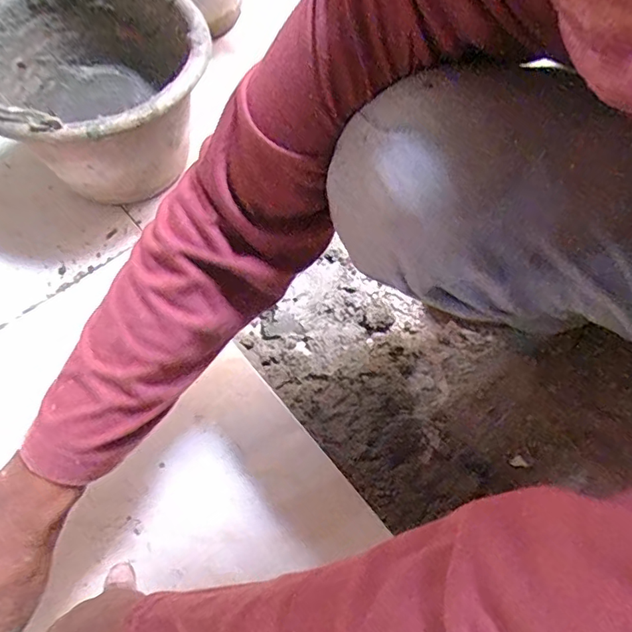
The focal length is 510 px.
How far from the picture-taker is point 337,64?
0.812 ft

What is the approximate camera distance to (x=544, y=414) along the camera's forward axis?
54.9 centimetres

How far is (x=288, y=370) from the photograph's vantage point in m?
0.566

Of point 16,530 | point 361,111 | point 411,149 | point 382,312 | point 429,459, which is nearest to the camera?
point 411,149

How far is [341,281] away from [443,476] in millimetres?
247

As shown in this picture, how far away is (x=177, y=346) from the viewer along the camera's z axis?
32.4cm

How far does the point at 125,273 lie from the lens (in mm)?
323

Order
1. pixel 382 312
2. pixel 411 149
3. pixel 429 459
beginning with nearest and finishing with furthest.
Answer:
pixel 411 149 < pixel 429 459 < pixel 382 312

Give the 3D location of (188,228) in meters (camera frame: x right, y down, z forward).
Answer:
(-0.078, -0.054, 0.312)

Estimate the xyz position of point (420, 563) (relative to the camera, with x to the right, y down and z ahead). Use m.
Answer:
(0.042, 0.100, 0.207)

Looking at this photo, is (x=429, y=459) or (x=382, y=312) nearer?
(x=429, y=459)

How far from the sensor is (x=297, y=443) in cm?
49.1

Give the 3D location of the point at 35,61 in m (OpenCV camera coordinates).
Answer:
(-0.335, -0.304, 0.607)

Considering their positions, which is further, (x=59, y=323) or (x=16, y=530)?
(x=59, y=323)

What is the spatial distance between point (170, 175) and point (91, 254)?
0.429ft

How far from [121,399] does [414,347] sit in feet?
1.175

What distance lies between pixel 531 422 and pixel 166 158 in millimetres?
490

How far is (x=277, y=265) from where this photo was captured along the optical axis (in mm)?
340

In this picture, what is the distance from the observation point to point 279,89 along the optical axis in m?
0.267

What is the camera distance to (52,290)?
1.860 ft

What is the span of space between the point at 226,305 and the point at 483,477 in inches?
13.21

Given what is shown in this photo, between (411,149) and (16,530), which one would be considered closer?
(411,149)

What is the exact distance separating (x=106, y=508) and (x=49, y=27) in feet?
1.712
